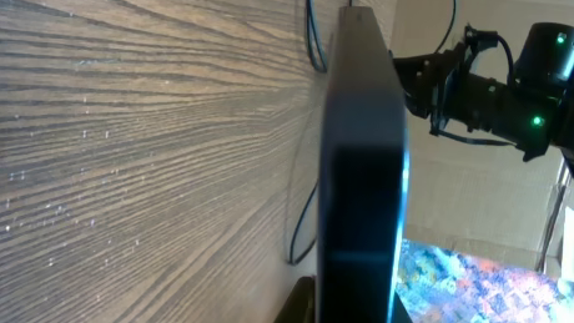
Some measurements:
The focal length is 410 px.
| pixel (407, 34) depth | 90.8 cm |
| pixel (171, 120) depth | 24.4 cm |
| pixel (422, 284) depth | 103.5 cm |
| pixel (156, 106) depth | 23.0 cm |
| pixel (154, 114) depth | 23.0 cm |
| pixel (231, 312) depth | 38.2 cm |
